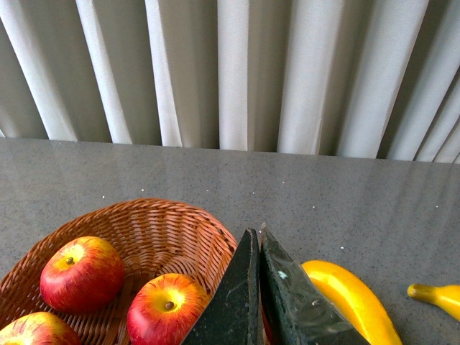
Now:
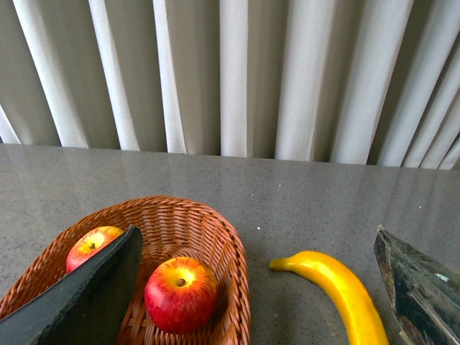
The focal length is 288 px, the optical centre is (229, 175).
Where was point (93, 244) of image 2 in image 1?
[70, 259]
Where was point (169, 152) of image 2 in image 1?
[164, 144]
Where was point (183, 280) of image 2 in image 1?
[171, 303]
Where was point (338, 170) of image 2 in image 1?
[346, 165]
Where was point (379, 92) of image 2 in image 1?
[393, 79]
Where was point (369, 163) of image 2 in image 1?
[379, 156]
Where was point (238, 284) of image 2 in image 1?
hidden
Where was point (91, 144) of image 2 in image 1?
[80, 136]
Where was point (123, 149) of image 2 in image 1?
[114, 141]
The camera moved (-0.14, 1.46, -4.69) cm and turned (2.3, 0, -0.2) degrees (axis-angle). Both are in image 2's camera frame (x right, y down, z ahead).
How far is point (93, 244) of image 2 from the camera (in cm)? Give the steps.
Match in image 1: (70, 259)
Lens distortion: small
Without the rotation = (70, 259) rotated by (-2.3, 0, 0.2) degrees = (68, 271)
Shift in y = 271 - 244 = 27 px
Pixels from centre = 271 - 175 = 96 px
Depth = (focal length * move down - pixels from centre * move ahead) / shift = (288 * 1.46 - 96 * (-4.69)) / 27 = (420.48 - (-450.24)) / 27 = 870.72 / 27 = 32.2 cm
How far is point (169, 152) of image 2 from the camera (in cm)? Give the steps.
Match in image 1: (164, 144)
Lens distortion: small
Without the rotation = (164, 144) rotated by (-2.3, 0, 0.2) degrees = (164, 155)
Shift in x = 164 - 169 = -5 px, too small to triangulate
Depth ~ 70.8 cm
